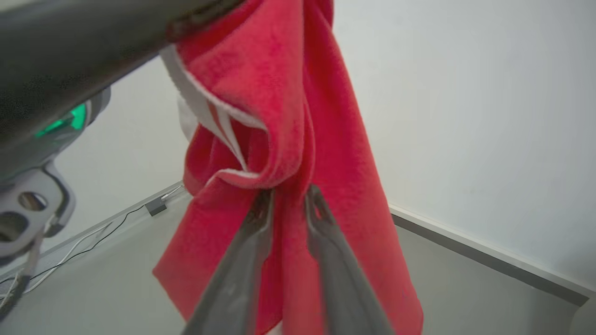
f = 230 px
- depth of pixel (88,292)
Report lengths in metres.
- roughly 0.646 metres
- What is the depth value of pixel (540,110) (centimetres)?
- roughly 37.7 centimetres
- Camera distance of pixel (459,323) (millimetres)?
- roughly 504 millimetres
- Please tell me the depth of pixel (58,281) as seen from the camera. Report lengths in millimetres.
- roughly 693 millimetres
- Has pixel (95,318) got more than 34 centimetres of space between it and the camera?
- yes
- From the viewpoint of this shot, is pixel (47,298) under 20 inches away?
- no
